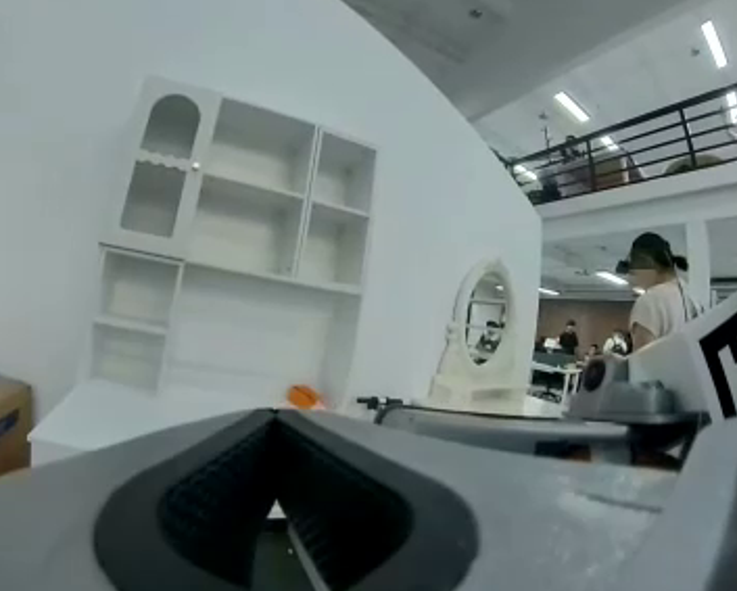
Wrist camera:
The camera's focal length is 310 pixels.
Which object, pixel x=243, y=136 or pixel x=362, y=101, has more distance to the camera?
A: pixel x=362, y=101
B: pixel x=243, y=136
A
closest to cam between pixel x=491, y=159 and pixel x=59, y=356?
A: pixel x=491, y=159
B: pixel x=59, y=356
B
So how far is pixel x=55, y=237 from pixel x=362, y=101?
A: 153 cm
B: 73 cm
A
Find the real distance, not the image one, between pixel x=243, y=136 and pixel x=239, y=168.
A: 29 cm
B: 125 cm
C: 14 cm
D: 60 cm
C
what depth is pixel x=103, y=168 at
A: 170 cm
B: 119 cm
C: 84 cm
C
